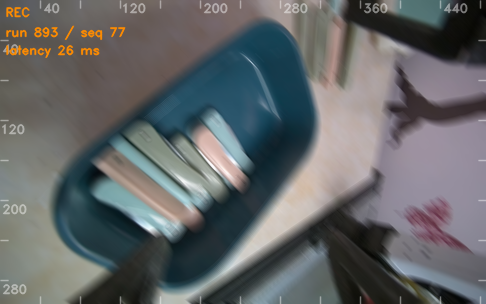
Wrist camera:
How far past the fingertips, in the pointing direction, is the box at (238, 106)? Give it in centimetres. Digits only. 15.7
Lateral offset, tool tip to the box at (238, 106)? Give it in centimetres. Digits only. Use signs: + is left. +0.7
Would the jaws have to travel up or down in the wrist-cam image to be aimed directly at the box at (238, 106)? up
